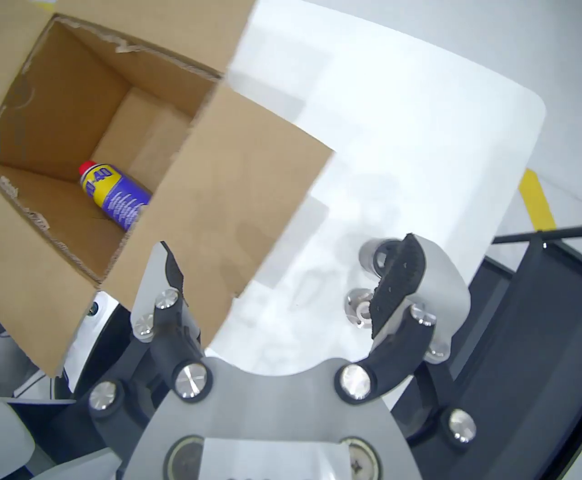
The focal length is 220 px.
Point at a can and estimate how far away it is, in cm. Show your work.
Pixel: (114, 193)
Edge pixels: (98, 206), (123, 174)
Size in pixels = √((123 - 98)² + (206 - 174)²) = 41 px
Actual size ≈ 6.1 cm
Distance from the camera = focal length × actual size / size in pixels = 220 × 6.1 / 41 = 32.7 cm
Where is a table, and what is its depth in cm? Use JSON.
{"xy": [408, 136], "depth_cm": 31.2}
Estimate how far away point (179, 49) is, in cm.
19.7
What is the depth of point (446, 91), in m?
0.306
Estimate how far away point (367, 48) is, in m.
0.328
